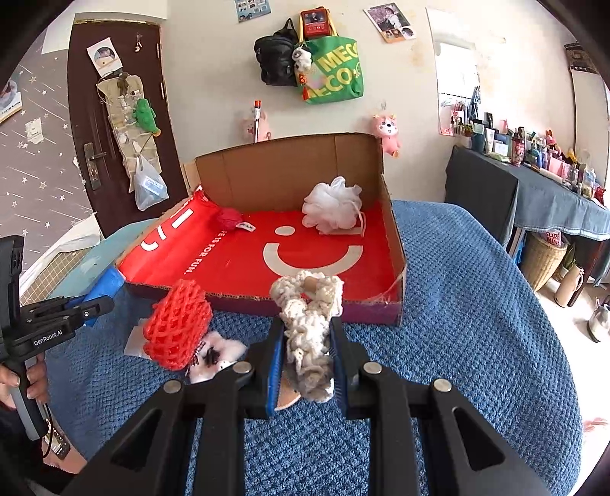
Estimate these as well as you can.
As for the spot at pixel 214,346 and the spot at pixel 419,116, the farther away is the spot at pixel 419,116.
The distance between the lens and the spot at pixel 240,218 is 39.3 cm.
A string stretched from the spot at pixel 253,139 to the spot at pixel 167,434 would measure 137.0 cm.
